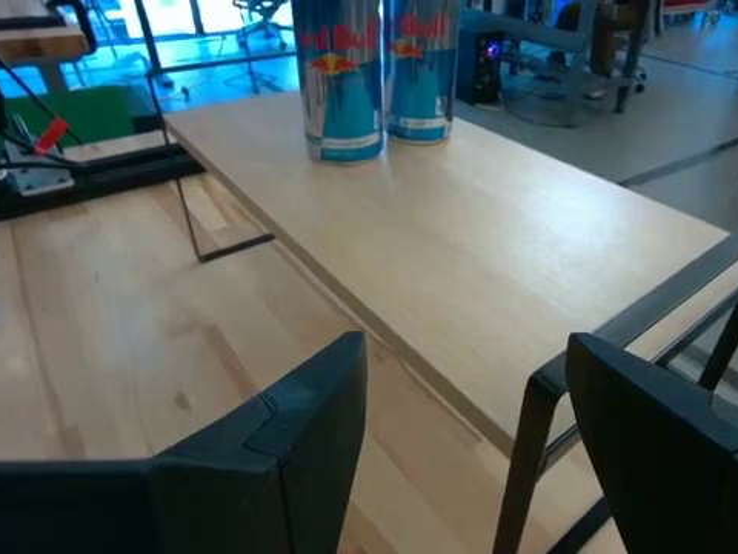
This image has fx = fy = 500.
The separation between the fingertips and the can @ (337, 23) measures 252 mm.
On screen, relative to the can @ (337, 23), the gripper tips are lower.
